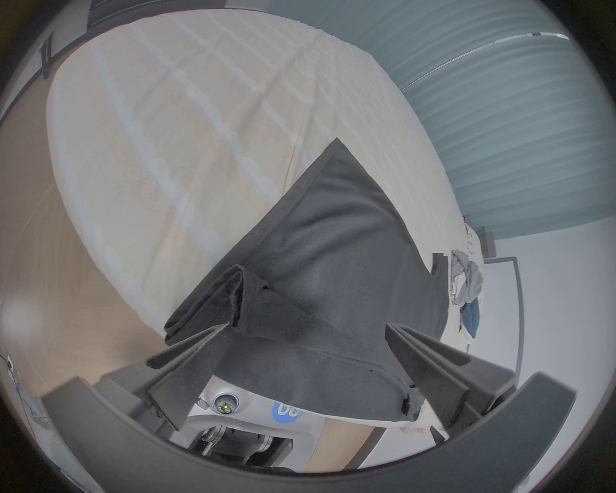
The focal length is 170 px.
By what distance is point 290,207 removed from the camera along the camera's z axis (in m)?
0.167

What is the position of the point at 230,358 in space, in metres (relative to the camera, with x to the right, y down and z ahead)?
(-0.063, 0.093, 0.116)

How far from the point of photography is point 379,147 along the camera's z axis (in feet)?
1.040

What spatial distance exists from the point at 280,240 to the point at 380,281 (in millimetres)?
168

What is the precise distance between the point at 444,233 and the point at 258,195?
69.3 centimetres

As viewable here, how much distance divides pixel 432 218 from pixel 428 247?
0.136 metres

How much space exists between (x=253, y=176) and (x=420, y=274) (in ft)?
1.229

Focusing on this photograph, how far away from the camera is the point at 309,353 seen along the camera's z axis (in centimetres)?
15.3

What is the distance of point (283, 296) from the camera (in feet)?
0.480

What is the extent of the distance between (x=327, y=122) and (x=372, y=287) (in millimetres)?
264

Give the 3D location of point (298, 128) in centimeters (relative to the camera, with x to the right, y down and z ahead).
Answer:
(-1.1, -15.6, 19.3)

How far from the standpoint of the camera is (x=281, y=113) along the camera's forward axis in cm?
18.2

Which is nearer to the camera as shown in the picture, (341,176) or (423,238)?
(341,176)

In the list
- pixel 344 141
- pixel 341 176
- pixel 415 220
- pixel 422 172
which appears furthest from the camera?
pixel 422 172

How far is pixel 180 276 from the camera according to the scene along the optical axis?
0.360ft

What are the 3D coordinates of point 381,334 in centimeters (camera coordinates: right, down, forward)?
(11.3, 13.3, 22.2)

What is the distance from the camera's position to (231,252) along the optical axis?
0.133 metres

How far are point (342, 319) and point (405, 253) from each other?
0.195m

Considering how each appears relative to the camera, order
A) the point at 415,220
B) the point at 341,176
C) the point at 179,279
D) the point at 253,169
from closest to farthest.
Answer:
the point at 179,279 < the point at 253,169 < the point at 341,176 < the point at 415,220

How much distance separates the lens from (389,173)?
318 millimetres

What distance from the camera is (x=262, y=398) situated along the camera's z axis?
0.429 feet

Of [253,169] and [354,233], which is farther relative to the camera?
[354,233]
